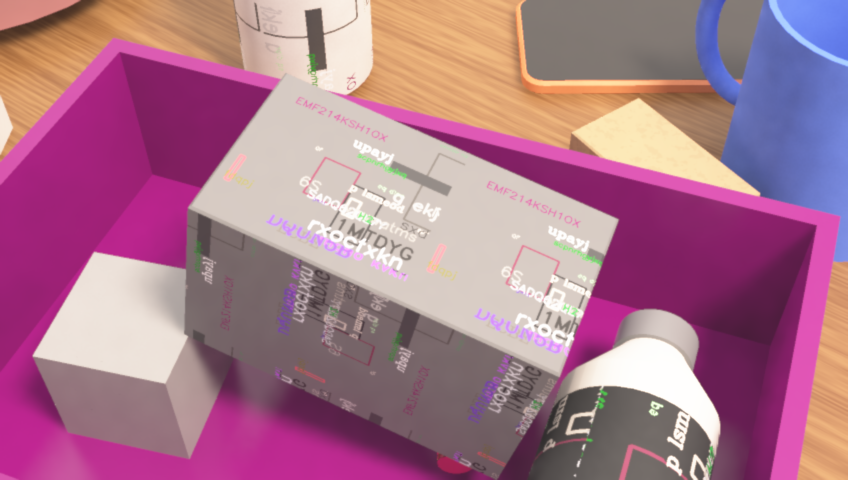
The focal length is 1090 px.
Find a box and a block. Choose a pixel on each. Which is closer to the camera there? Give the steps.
Box: at (390, 273), depth ≈ 32.3 cm
Block: at (130, 358), depth ≈ 37.8 cm
Comparison: 32.3 < 37.8
Answer: box
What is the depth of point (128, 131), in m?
0.479
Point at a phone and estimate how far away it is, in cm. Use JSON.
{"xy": [626, 45], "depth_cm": 56.3}
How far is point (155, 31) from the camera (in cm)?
58.6
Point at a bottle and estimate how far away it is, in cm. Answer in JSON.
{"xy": [633, 410], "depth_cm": 34.8}
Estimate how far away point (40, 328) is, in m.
0.449
